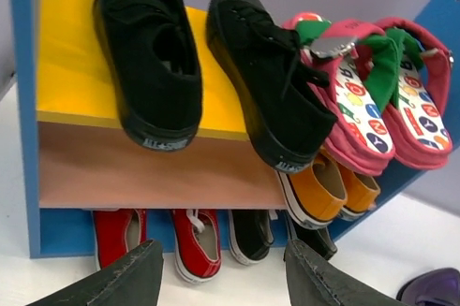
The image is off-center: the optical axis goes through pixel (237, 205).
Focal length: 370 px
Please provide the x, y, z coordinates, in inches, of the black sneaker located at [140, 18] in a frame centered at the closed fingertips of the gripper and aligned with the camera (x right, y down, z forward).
-2.7, -6.2, 4.9
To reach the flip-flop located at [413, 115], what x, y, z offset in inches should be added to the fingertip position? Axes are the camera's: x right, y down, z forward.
8.5, -4.9, 11.2
